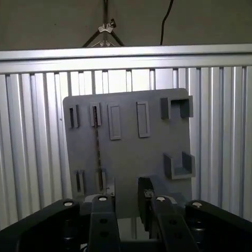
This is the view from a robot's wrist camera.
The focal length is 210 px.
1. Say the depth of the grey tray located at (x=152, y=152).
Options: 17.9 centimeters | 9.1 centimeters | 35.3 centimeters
35.3 centimeters
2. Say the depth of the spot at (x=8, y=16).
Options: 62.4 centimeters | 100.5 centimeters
100.5 centimeters
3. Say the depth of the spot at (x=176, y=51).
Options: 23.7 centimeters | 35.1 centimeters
35.1 centimeters
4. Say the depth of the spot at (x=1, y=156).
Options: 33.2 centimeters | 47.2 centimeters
33.2 centimeters
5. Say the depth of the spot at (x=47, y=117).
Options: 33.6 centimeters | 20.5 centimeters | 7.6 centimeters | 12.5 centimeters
33.6 centimeters
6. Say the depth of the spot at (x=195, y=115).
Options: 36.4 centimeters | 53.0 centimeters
36.4 centimeters
